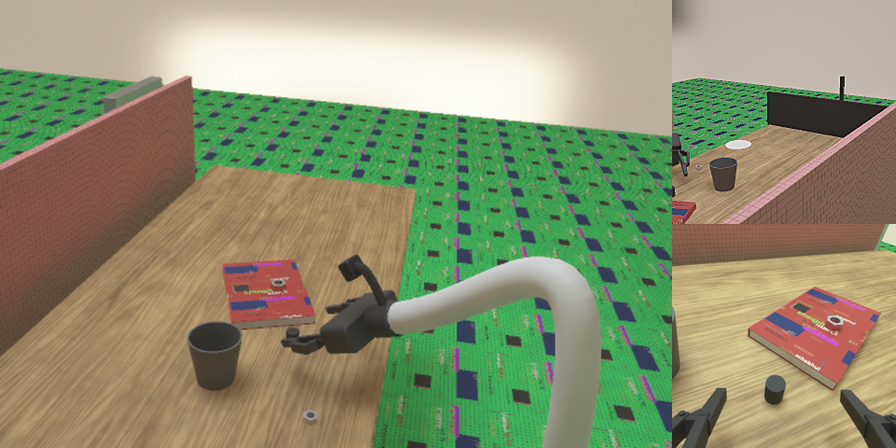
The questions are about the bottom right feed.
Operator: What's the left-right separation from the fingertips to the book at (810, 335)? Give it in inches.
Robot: 1.9 inches to the right
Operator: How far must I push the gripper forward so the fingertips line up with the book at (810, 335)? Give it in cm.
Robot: about 12.5 centimetres
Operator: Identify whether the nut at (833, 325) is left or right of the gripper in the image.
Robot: right
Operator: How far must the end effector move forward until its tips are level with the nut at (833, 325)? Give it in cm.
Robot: about 13.5 centimetres
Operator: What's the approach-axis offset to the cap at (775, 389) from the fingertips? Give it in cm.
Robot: about 2.5 centimetres
